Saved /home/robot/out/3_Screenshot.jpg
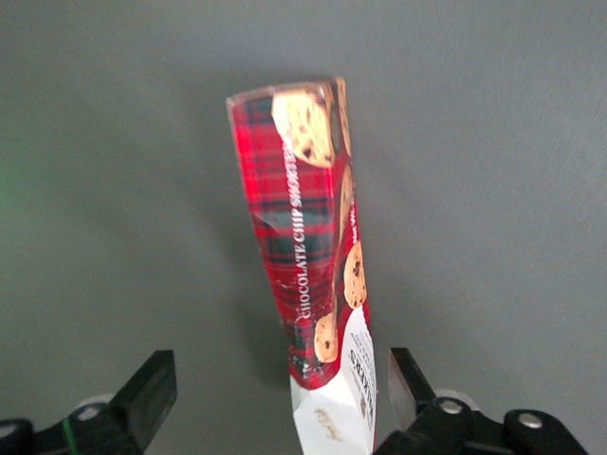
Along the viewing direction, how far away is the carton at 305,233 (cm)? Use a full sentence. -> The carton at 305,233 lies at roughly 15.1 centimeters from the camera.
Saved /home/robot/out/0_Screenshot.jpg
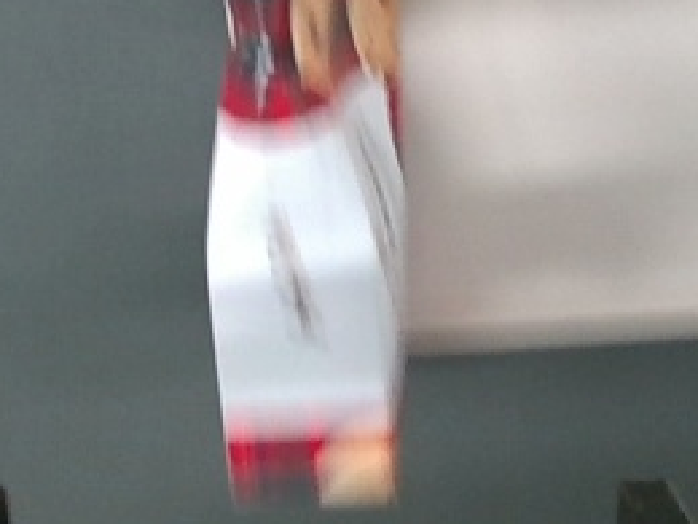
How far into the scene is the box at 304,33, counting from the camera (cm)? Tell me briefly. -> The scene depth at the box at 304,33 is 20.7 centimeters.
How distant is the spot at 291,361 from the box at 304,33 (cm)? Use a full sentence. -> The actual distance between the box at 304,33 and the spot at 291,361 is close to 7.1 centimeters.
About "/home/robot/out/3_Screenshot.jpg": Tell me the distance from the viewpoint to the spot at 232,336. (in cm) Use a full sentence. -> In camera coordinates, the spot at 232,336 has a depth of 29.5 centimeters.
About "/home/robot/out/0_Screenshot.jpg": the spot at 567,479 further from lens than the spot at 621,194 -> yes
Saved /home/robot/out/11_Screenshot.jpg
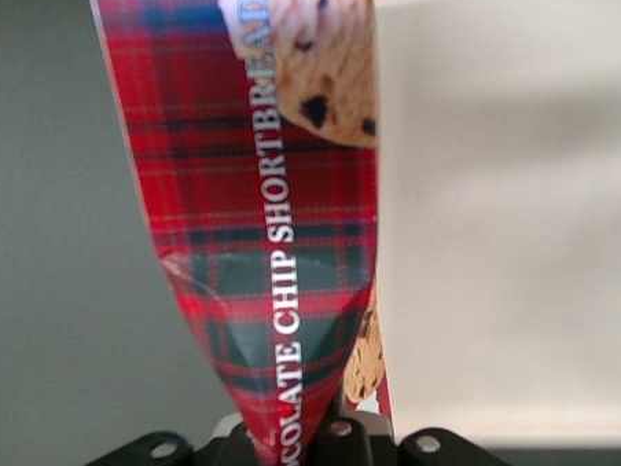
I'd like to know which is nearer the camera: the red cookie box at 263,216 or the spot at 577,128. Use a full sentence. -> Of the red cookie box at 263,216 and the spot at 577,128, the one in front from the camera's view is the red cookie box at 263,216.
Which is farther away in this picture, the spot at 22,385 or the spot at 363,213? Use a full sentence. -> In terms of distance to the camera, between the spot at 22,385 and the spot at 363,213 the larger belongs to the spot at 22,385.
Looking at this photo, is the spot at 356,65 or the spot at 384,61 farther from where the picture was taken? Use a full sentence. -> Given the spot at 356,65 and the spot at 384,61, the farther one from the lens is the spot at 384,61.
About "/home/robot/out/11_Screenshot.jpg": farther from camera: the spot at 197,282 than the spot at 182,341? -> no
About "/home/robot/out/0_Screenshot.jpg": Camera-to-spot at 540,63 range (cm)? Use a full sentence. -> Along the camera's viewing axis, the spot at 540,63 is 29.9 centimeters out.
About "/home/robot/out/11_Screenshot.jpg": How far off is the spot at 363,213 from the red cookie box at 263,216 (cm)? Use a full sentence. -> The segment joining the red cookie box at 263,216 and the spot at 363,213 has a length of 1.8 centimeters.
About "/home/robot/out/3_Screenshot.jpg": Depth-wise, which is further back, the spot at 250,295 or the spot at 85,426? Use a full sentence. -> Of the spot at 250,295 and the spot at 85,426, the one farther from the camera is the spot at 250,295.
